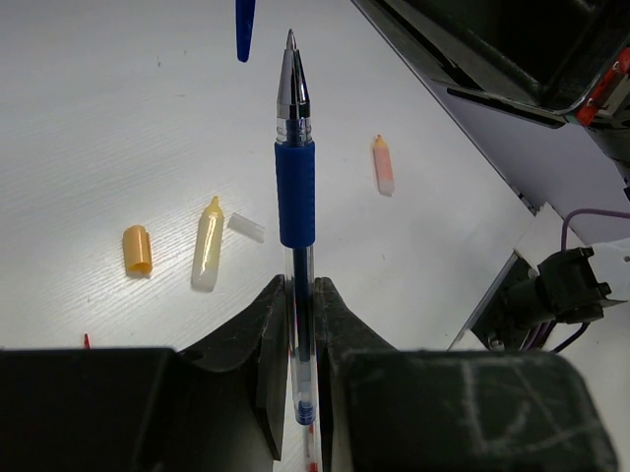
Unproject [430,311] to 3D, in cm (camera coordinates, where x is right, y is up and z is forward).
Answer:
(14.8, -9.1, 50.3)

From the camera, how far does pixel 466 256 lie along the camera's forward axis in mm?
581

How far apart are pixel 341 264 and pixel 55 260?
291 mm

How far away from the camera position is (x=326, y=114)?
0.570 meters

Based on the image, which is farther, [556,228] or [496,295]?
[556,228]

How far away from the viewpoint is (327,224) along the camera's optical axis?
1.588 feet

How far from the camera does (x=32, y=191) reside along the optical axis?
0.345 metres

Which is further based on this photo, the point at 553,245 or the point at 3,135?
the point at 553,245

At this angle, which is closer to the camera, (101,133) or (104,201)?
(104,201)

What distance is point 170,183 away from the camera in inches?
16.17

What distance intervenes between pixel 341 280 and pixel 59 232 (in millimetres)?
289

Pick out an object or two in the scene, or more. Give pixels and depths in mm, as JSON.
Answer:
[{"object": "blue pen", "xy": [294, 192], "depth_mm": 101}]

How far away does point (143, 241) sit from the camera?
355mm

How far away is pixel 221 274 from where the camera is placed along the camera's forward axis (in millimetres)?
394

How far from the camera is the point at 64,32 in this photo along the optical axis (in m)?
0.427

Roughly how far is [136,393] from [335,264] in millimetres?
432

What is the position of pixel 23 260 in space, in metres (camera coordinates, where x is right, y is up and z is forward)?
(-0.247, -0.015, 0.320)

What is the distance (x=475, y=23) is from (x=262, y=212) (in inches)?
14.57
